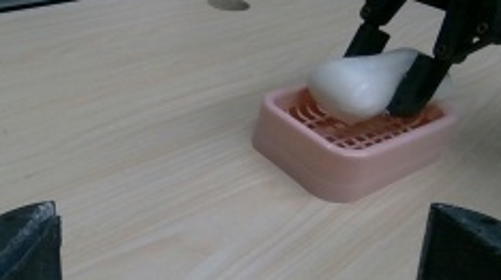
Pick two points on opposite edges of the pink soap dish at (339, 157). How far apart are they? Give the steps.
Real span ≈ 12.6 cm
Edges: (253, 136), (436, 158)
Span in the image = √((436 − 253)² + (158 − 136)²) = 184 px
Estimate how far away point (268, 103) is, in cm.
29.9
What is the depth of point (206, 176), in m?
0.290
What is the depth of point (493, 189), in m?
0.308
